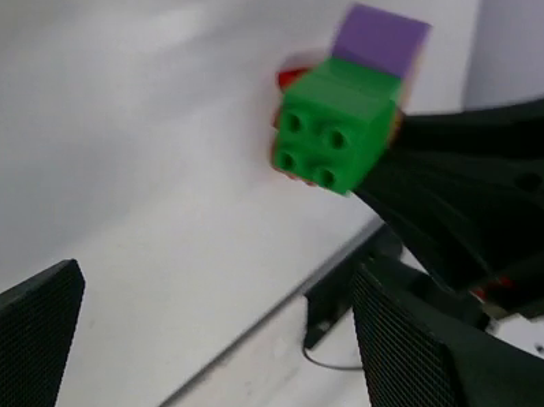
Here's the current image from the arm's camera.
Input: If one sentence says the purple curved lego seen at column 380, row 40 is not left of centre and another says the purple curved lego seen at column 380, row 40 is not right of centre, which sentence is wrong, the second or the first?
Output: the second
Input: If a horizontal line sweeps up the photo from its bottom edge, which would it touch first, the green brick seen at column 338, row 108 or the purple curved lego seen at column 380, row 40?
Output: the green brick
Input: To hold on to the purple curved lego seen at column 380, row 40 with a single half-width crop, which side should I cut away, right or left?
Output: left
